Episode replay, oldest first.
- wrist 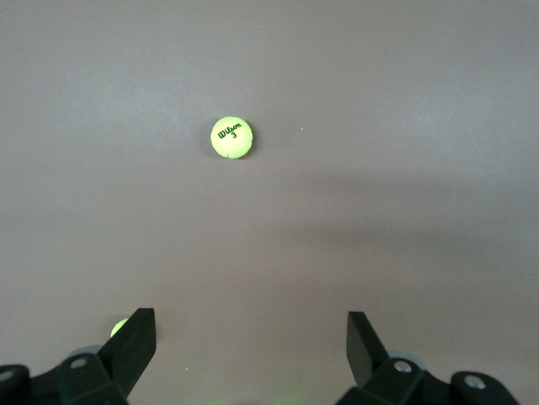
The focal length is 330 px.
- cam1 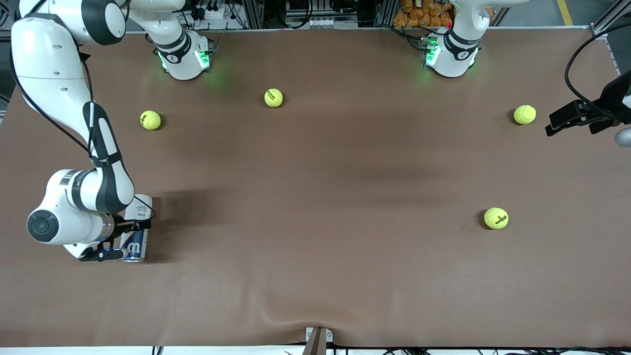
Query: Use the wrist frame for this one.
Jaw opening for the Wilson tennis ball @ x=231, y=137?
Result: 7.0 centimeters
